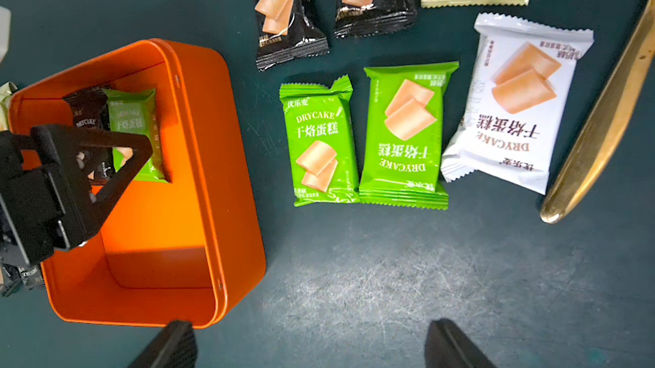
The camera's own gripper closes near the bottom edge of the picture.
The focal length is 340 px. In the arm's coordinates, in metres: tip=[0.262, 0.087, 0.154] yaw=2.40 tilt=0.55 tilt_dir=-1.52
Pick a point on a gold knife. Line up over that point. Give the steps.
Gold knife: at (648, 32)
Where the gripper would land: (393, 215)
Error right in the picture ≈ 0.120 m
Error up in the picture ≈ 0.100 m
Picture right, in the arm's axes = (cos(yaw), sin(yaw)) = (cos(2.40), sin(2.40)) = (-0.737, 0.675)
Picture up, in the arm's axes = (-sin(yaw), cos(yaw)) = (-0.675, -0.737)
Move = error right * picture right + error up * picture up = 0.120 * (-0.737, 0.675) + 0.100 * (-0.675, -0.737) = (-0.156, 0.007) m
Goal = tip + move = (0.262, 0.087) + (-0.156, 0.007) = (0.106, 0.094) m
Distance to move = sqrt((-0.156)^2 + 0.007^2) = 0.156 m
Lined up to begin with (within 0.02 m)? 0.156 >= 0.02, so no
